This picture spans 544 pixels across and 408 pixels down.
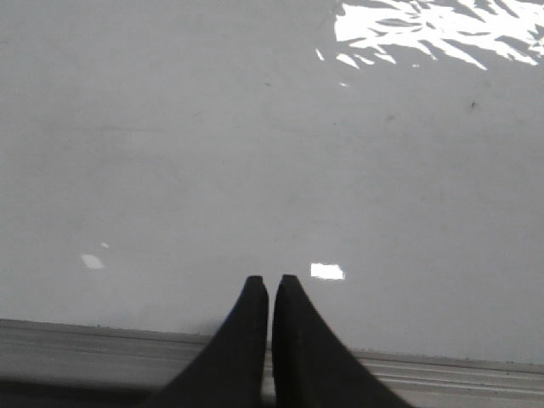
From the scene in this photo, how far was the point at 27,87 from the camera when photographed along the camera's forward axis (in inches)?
6.64

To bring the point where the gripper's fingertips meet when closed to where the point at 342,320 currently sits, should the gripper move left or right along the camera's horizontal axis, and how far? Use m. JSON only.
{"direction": "right", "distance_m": 0.027}

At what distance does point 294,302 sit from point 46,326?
0.374 feet

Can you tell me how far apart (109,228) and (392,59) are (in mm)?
130

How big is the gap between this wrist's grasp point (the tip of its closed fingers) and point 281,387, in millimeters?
28

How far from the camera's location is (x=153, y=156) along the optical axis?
16.7cm

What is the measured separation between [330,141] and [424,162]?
1.47 inches

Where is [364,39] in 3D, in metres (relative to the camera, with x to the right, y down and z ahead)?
(0.036, -0.059, 0.167)

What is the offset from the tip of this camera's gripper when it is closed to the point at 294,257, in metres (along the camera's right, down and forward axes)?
(0.009, -0.006, 0.046)

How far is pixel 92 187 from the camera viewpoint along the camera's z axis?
0.546 ft

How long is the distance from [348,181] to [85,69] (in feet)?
0.375

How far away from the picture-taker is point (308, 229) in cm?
16.3

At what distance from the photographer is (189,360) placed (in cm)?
16.2

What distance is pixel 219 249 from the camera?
0.536ft

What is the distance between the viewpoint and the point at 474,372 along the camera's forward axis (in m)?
0.157

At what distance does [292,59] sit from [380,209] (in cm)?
6.9

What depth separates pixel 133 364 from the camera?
15.9 centimetres

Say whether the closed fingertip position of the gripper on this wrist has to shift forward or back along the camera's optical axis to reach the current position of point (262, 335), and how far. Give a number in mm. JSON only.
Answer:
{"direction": "back", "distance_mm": 32}

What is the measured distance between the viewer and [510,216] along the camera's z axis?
16.1 cm

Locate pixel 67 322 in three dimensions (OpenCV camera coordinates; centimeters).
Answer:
(-7.9, 5.2, 16.3)

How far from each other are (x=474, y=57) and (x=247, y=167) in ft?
0.324

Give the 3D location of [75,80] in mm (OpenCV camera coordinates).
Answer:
(-79, -43, 169)
